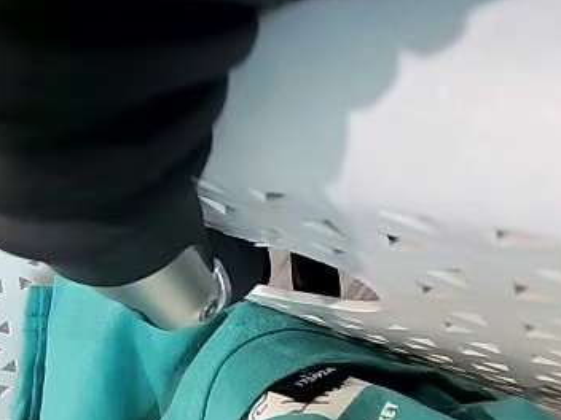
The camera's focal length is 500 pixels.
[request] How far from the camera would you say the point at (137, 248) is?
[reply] ~79 mm.
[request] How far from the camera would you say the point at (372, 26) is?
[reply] ~58 mm.
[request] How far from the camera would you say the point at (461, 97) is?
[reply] ~51 mm.
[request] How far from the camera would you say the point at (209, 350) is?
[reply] ~139 mm.
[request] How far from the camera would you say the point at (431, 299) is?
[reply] ~80 mm.
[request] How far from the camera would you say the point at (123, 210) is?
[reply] ~71 mm.
